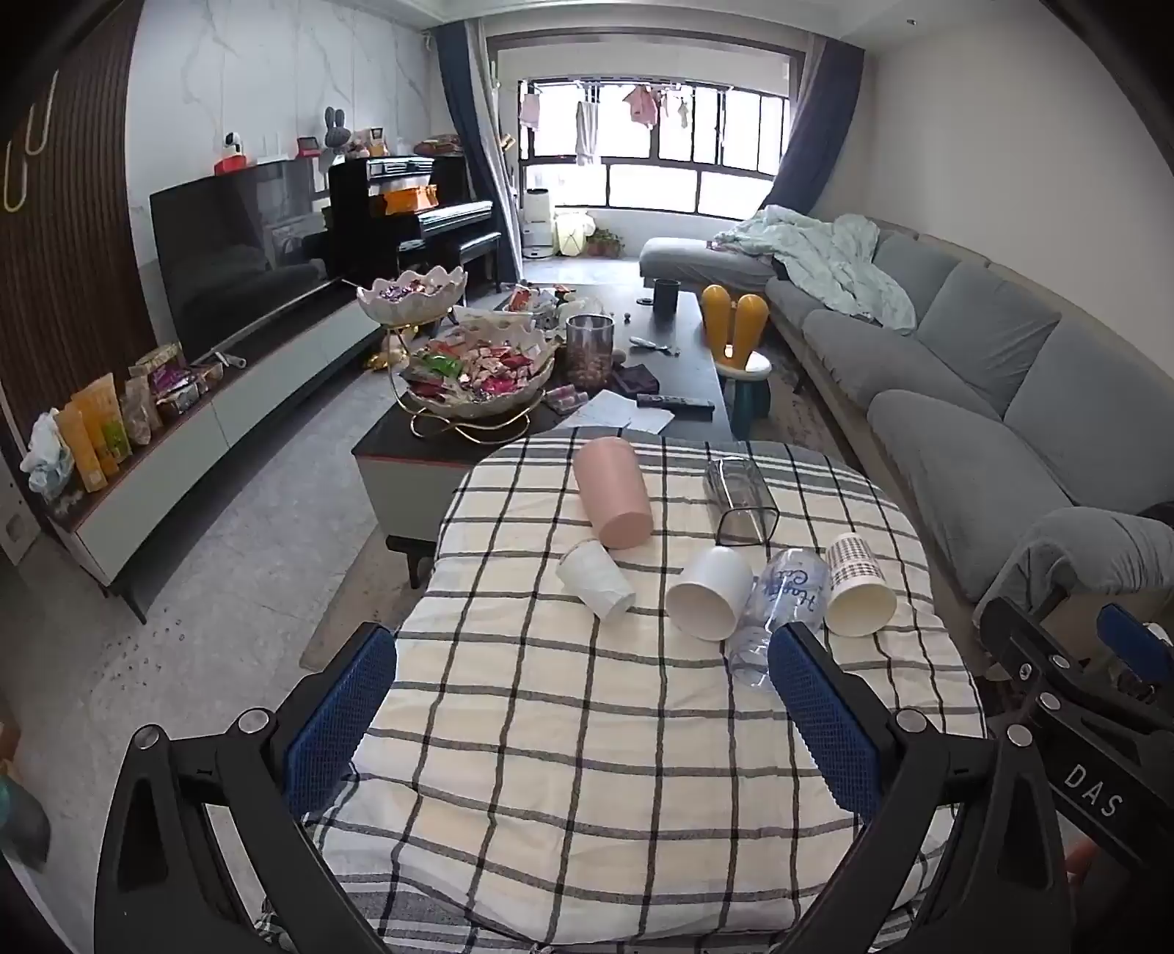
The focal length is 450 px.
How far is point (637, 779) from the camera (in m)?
0.286
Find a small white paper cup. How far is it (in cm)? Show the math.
Position in the image: (588, 571)
Edge pixels: (576, 597), (617, 566)
Size in pixels = sqrt((617 - 576)^2 + (597 - 566)^2) = 51 px
Physical size ≈ 4.5 cm
Distance from the camera = focal length * physical size / size in pixels = 450 * 4.5 / 51 = 39.7 cm
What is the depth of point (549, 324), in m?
1.106
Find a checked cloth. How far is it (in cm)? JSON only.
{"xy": [556, 776], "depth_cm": 28.8}
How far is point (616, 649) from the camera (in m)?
0.377
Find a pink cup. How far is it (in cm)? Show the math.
Position in the image: (609, 478)
Edge pixels: (597, 438), (628, 548)
Size in pixels = sqrt((628 - 597)^2 + (548 - 438)^2) = 114 px
Physical size ≈ 12.3 cm
Distance from the camera = focal length * physical size / size in pixels = 450 * 12.3 / 114 = 48.6 cm
